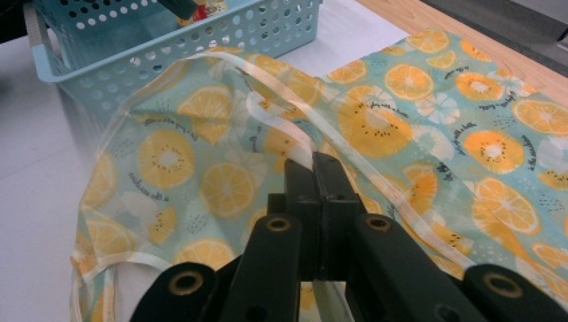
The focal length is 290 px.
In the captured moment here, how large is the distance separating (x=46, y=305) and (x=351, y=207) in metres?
0.264

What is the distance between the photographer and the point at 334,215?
3.13 inches

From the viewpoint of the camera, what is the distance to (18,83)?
365mm

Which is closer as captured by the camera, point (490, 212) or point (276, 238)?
point (276, 238)

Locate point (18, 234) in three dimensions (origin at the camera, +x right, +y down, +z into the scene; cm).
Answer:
(-23.4, 6.5, 25.5)

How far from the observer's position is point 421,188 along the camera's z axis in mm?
243

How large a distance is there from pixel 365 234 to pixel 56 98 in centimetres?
41.2

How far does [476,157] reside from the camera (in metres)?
0.260

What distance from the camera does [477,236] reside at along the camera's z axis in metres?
0.222

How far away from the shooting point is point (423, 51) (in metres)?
0.334

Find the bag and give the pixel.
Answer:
(375, 128)

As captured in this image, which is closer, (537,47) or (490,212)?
(490,212)

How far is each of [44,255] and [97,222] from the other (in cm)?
7.5

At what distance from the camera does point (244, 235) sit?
22.7 cm

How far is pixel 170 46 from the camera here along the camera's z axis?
0.269 metres

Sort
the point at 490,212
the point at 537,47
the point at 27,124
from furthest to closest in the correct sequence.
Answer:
the point at 537,47, the point at 27,124, the point at 490,212

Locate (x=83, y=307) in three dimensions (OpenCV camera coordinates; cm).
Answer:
(-15.0, 11.1, 21.7)

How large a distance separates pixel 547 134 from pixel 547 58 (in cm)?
134.9

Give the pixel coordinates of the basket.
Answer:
(202, 46)
